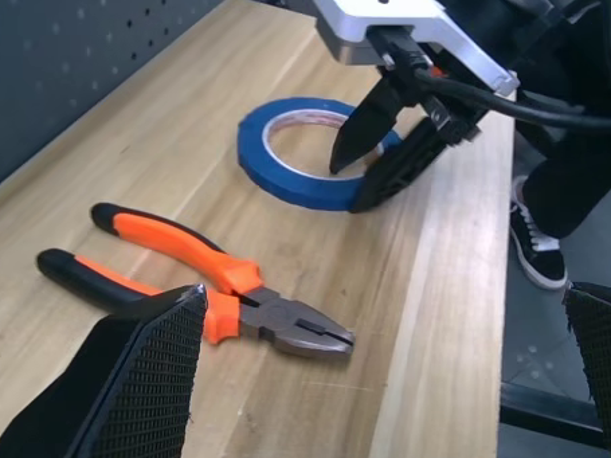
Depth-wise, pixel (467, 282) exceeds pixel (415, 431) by 6.8 cm.
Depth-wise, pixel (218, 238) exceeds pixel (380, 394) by 6.1 cm.
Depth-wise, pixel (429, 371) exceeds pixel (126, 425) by 18.3 cm.
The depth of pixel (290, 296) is 27.5 cm.
